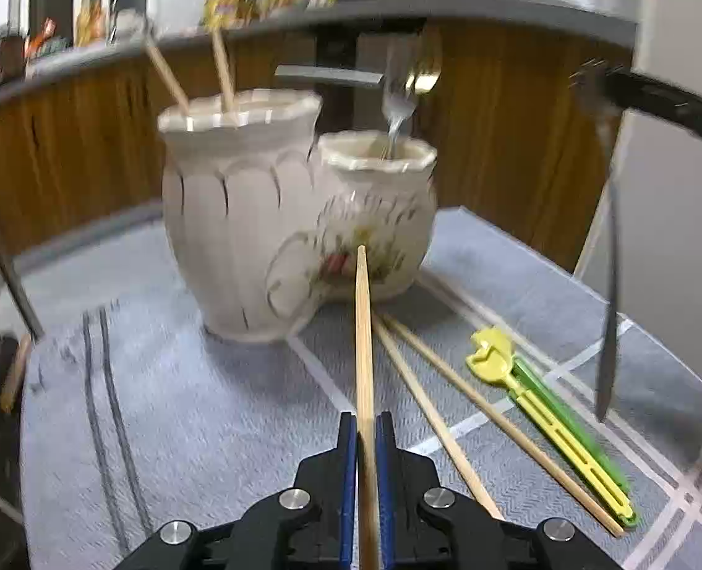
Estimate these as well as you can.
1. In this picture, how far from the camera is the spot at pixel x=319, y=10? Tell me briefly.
I'd say 76.9 cm.
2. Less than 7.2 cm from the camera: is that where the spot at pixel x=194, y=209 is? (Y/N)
N
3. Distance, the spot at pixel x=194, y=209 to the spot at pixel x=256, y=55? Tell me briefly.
It comes to 130.7 cm.
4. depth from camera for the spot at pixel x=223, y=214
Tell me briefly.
Estimated at 16.6 cm.
